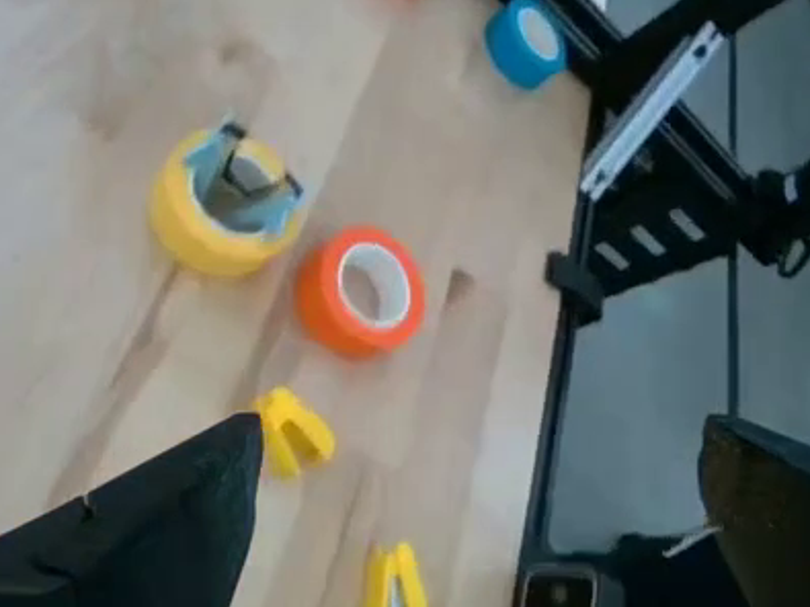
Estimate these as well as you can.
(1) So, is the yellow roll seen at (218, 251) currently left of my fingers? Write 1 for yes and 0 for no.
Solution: 1
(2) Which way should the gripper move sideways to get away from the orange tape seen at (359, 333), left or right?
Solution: right
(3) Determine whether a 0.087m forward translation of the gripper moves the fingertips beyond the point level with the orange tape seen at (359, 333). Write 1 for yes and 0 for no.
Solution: 0
